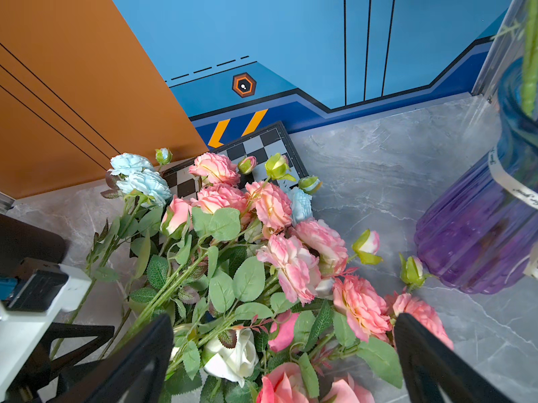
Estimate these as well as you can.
[request] What is the remaining forward travel for the fingers to reach the checkerboard at (268,141) in mm? Number only.
[reply] 369
[request] The gripper needs to line up with the checkerboard at (268,141); what side-to-side move does that take in mm? Number only. Positive means right.
[reply] -31
